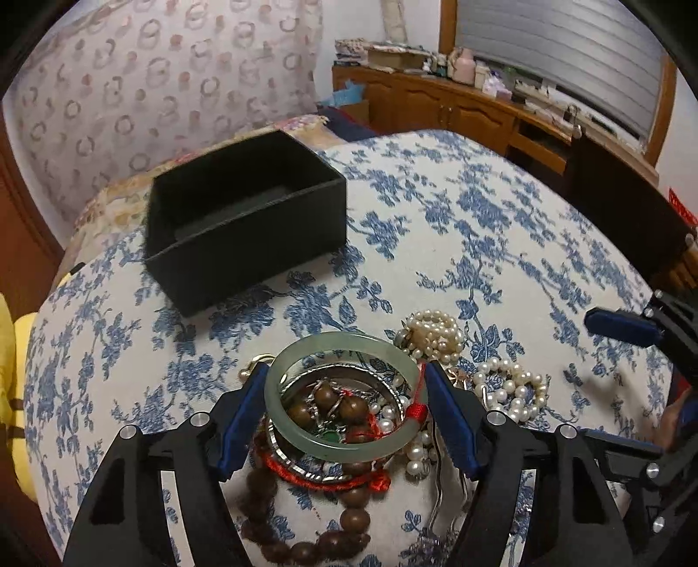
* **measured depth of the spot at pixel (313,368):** 12.4 cm
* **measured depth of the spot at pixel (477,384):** 12.8 cm
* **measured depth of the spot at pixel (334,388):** 12.2 cm
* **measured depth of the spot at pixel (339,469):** 10.9 cm
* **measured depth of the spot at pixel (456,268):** 18.3 cm
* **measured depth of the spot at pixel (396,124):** 145.2 cm
